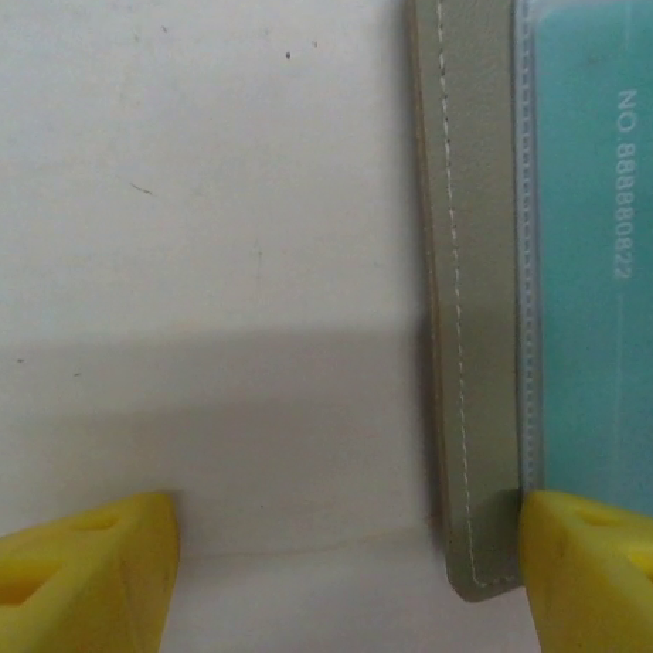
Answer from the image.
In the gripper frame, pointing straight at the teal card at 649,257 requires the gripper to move up.
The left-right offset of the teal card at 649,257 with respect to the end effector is 4.6cm to the right.
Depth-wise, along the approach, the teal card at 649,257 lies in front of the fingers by 1.2cm.
